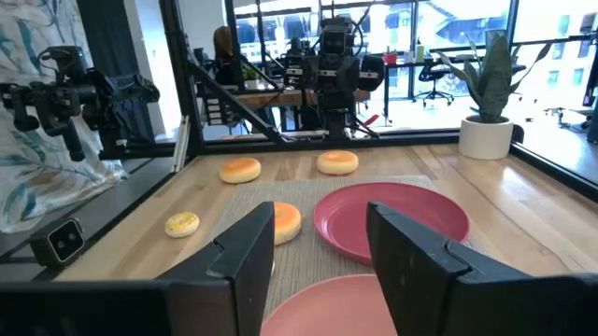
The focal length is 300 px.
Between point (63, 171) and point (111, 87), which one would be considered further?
point (63, 171)

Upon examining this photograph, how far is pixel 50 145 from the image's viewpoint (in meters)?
2.567

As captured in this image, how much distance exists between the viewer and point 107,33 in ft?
9.958

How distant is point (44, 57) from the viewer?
25.67 inches

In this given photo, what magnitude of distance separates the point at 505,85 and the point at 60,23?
3146 millimetres

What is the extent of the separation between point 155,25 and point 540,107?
4682 mm

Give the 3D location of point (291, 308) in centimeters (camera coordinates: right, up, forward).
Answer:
(-0.5, -12.5, 26.6)

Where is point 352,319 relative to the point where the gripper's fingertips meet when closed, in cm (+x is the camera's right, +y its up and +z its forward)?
(3.8, -11.6, 15.6)

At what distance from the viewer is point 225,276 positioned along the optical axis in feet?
0.194

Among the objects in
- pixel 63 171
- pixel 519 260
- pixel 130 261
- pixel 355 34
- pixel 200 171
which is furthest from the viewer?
pixel 63 171

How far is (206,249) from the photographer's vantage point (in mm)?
71

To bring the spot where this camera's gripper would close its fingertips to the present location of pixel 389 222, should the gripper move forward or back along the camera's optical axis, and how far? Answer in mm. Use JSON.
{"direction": "back", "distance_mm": 24}

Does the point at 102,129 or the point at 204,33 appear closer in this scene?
the point at 102,129

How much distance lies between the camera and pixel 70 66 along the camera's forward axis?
0.654m

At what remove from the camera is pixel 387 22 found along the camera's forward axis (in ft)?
13.007

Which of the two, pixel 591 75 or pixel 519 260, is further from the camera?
pixel 591 75

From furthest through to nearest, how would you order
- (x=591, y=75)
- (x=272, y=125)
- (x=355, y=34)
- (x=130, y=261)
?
(x=591, y=75), (x=272, y=125), (x=355, y=34), (x=130, y=261)

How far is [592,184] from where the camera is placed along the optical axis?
448 mm

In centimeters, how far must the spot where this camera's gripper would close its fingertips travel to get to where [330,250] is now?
28.2

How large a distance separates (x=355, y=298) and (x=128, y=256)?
11.87 inches

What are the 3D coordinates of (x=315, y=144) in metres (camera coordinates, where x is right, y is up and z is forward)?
(0.044, 0.055, 0.747)

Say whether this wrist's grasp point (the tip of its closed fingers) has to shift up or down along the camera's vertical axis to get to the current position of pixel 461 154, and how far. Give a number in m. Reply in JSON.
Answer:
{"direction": "up", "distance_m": 0.045}

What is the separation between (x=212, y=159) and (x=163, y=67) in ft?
11.028

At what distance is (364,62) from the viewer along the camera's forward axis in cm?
55.1

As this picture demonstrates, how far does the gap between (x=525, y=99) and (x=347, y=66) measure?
4212 millimetres

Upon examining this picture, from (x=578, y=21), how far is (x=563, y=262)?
476.9 centimetres

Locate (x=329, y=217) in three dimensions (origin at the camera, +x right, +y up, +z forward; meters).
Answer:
(0.045, -0.072, 0.430)
